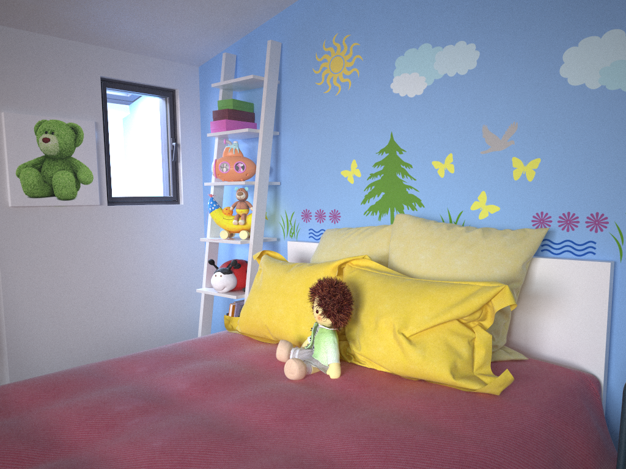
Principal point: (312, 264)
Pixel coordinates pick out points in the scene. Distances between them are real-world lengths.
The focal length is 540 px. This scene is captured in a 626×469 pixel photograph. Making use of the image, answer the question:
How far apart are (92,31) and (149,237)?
112 cm

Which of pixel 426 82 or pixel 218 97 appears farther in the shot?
pixel 218 97

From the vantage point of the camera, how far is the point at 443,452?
127 centimetres

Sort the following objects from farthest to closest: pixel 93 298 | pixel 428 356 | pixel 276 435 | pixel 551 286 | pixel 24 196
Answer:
1. pixel 93 298
2. pixel 24 196
3. pixel 551 286
4. pixel 428 356
5. pixel 276 435

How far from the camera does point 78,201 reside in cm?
283

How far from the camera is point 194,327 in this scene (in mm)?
3472

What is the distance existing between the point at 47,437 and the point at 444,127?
6.09 feet

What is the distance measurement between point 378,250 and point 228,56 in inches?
62.0

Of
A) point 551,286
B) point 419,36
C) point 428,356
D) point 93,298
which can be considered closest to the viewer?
point 428,356

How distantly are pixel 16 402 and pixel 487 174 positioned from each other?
1.86m

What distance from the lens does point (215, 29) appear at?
9.57 feet

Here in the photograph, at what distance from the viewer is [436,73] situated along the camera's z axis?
2307 mm

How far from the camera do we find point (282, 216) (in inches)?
118

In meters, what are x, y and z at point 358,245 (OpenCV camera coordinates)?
(0.19, -0.08, 2.29)

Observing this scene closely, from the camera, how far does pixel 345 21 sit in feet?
8.50

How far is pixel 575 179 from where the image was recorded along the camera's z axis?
6.52 ft

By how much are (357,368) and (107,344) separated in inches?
71.0

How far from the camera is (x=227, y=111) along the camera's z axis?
2897 millimetres

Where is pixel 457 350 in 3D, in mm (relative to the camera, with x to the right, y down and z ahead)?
(440, 264, 1648)

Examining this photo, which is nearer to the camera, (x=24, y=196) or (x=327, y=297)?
(x=327, y=297)

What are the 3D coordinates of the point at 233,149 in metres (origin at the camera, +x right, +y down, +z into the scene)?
(-0.43, -0.62, 2.91)

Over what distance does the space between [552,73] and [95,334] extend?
8.35 ft

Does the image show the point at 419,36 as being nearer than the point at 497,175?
No
